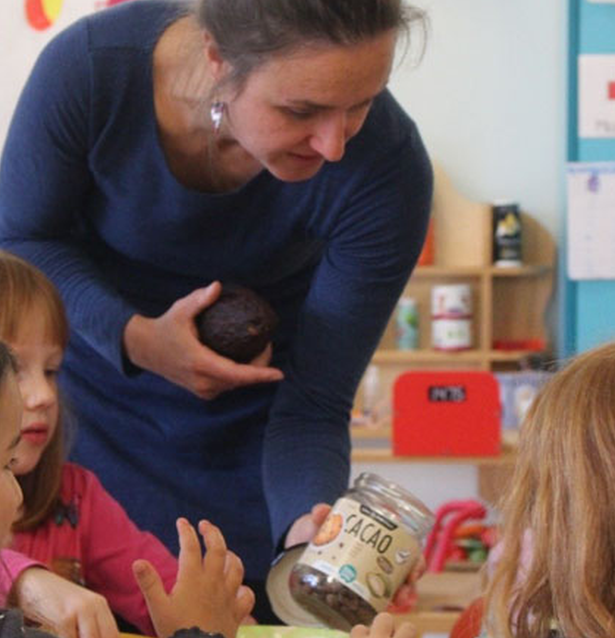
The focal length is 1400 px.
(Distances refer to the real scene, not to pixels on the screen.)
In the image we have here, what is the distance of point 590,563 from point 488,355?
234 centimetres

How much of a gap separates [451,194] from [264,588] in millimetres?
1903

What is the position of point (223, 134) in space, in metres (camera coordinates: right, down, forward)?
(-0.08, -0.19, 1.40)

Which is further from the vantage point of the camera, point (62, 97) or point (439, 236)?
point (439, 236)

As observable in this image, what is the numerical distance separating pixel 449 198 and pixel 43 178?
1.94 m

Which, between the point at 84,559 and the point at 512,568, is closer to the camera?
the point at 512,568

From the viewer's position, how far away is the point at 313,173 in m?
1.33

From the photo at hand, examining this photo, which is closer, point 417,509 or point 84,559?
point 417,509

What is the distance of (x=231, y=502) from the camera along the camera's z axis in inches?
62.5

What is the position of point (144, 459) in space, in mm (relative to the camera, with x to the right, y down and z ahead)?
(-187, 161, 1606)

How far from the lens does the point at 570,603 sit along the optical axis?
3.00 ft

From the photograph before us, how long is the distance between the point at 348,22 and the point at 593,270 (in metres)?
1.80

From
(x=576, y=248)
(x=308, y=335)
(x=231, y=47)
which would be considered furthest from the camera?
(x=576, y=248)

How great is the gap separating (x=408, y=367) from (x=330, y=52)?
7.10 ft

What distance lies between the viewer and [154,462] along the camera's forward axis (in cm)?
160

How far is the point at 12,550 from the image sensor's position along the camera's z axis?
1295mm

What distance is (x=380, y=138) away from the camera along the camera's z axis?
1407 mm

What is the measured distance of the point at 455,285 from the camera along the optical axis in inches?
129

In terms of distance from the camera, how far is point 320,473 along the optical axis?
4.70 feet

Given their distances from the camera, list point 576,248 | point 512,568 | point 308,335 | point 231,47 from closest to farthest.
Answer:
point 512,568
point 231,47
point 308,335
point 576,248

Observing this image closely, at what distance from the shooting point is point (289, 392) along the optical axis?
4.94ft

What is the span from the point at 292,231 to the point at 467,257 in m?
1.83

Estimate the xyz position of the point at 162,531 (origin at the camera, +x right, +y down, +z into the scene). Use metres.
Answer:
(-0.17, 0.24, 1.60)
